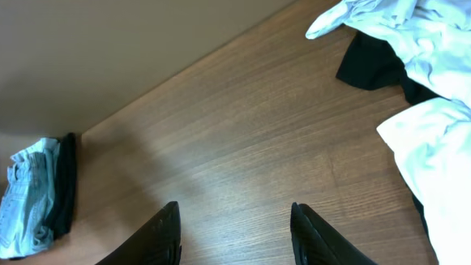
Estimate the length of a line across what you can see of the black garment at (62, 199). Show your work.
Actual size ≈ 26.7 cm
Edges: (54, 239), (75, 136)
Apparent size = √((75 - 54)² + (239 - 136)²) = 105 px
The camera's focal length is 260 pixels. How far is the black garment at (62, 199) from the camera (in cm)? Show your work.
Distance from the camera = focal length · actual size / apparent size = 260 · 26.7 / 105 = 66.1 cm
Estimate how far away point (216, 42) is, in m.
0.548
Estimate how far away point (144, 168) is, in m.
0.569
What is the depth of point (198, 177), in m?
0.488
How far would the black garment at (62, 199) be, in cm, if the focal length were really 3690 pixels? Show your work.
Distance from the camera = focal length · actual size / apparent size = 3690 · 26.7 / 105 = 938.3 cm
